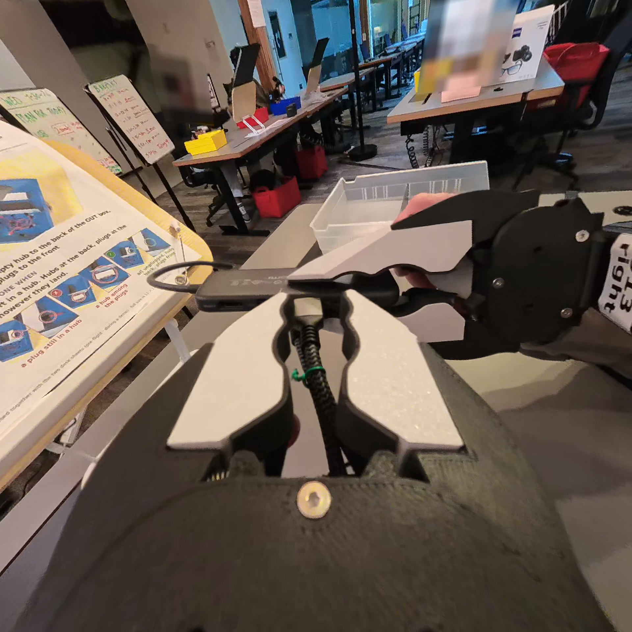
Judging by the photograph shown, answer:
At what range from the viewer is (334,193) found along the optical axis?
0.548 meters

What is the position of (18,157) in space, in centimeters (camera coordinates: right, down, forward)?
(-29.4, -15.7, 26.3)

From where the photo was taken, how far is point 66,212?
26.3cm

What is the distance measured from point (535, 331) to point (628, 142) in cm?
353.8

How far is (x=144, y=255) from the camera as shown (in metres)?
0.281

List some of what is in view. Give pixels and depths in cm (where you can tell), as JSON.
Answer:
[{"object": "hub", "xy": [239, 283], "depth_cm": 16.2}, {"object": "instruction sheet", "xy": [51, 273], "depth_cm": 23.7}, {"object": "braided cable", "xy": [318, 386]}]

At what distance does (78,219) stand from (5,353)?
14.0cm

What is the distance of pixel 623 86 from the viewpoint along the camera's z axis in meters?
3.133

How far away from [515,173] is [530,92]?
50.76 inches

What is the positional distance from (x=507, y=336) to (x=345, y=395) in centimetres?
12.7

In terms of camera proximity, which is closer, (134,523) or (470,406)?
(134,523)

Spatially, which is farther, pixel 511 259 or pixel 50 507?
pixel 50 507

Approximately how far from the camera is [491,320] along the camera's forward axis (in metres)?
0.148

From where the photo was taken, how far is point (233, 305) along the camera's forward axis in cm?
15.8

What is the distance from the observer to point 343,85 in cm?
345.2

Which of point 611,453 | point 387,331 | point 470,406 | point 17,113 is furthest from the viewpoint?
point 17,113

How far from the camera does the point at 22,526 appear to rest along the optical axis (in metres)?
0.315

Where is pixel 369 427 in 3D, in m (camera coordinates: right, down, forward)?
(0.013, 0.028, 0.066)
